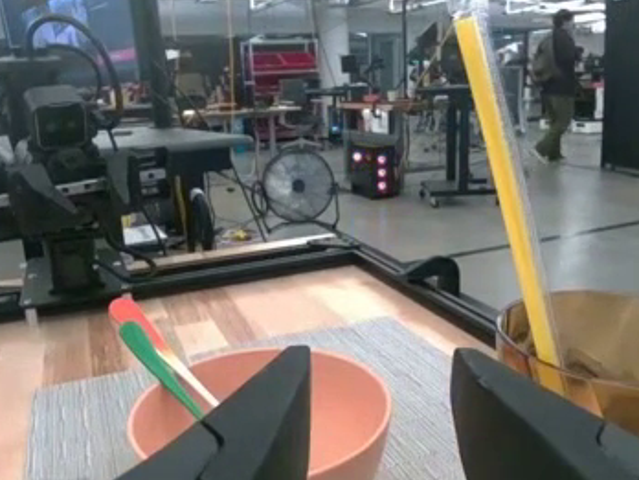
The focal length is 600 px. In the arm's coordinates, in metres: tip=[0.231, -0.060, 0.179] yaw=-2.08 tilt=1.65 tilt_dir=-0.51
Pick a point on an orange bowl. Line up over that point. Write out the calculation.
Orange bowl: at (351, 396)
Going straight down, the gripper lands: below the image
Error right in the image ≈ 0.000 m
Error up in the image ≈ 0.221 m
Image right, in the arm's axes = (cos(yaw), sin(yaw)) = (cos(-2.08), sin(-2.08)) = (-0.487, -0.873)
Image up, in the arm's axes = (-sin(yaw), cos(yaw)) = (0.873, -0.487)
Move = error right × image right + error up × image up = 0.000 × (-0.487, -0.873) + 0.221 × (0.873, -0.487) = (0.193, -0.108) m
Goal = tip + move = (0.231, -0.060) + (0.193, -0.108) = (0.424, -0.168) m
Distance to move = √(0.193² + (-0.108)²) = 0.221 m
Lined up already (within 0.02 m)? 0.221 ≥ 0.02, so no
